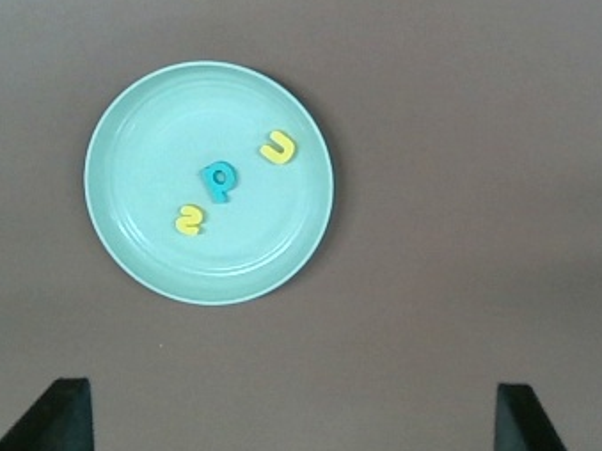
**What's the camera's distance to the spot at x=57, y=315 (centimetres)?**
Roughly 62.1 centimetres.

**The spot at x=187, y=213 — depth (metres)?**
I'd estimate 0.574 metres.

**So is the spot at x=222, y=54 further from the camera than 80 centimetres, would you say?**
No.

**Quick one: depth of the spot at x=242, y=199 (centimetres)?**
Estimated at 57.1 centimetres.

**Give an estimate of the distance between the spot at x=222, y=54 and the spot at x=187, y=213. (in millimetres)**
About 134 millimetres apart.

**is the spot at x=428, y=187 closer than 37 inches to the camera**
Yes.

